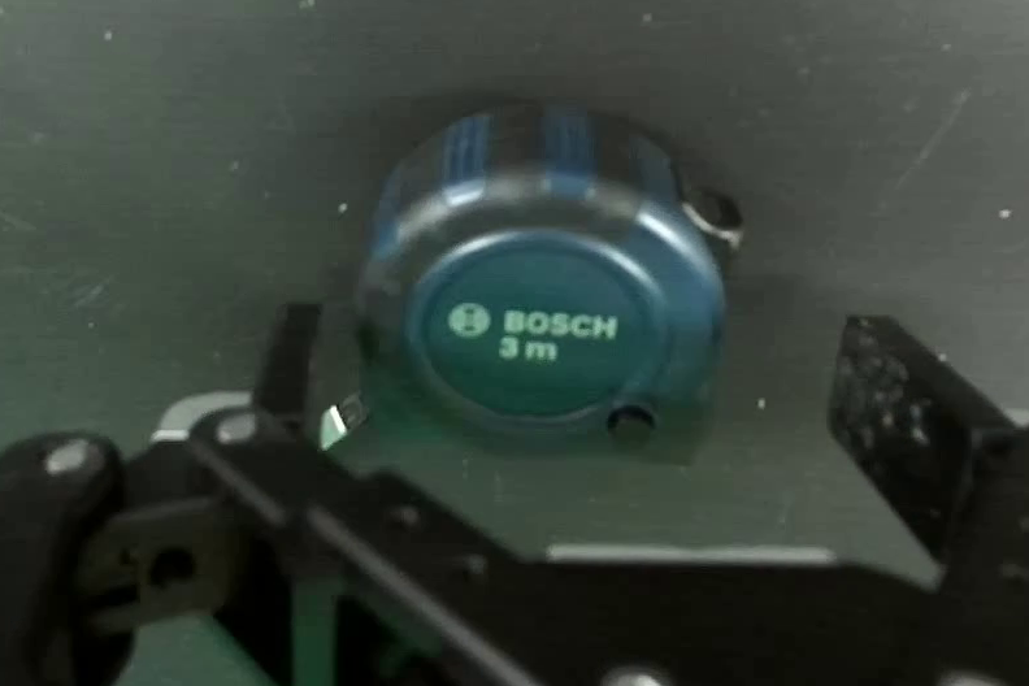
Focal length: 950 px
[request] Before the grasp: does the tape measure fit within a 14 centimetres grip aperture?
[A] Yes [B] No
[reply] A
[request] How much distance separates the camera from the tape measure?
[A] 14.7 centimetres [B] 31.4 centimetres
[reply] A
